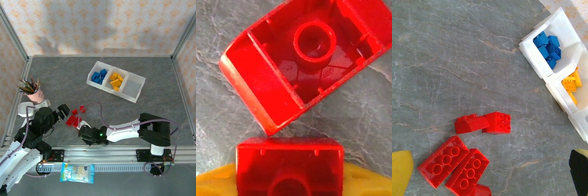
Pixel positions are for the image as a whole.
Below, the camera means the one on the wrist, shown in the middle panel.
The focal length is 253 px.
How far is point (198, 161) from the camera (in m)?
0.097
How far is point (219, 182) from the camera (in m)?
0.075
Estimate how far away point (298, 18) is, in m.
0.092
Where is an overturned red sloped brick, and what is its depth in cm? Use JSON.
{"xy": [310, 50], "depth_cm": 9.0}
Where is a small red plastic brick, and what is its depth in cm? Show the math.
Location: (290, 183)
Edge pixels: (237, 188), (342, 188)
Size in pixels = 342 - 237 = 105 px
Real size ~ 3.0 cm
Distance from the camera = focal length * real size / size in pixels = 253 * 3.0 / 105 = 7.2 cm
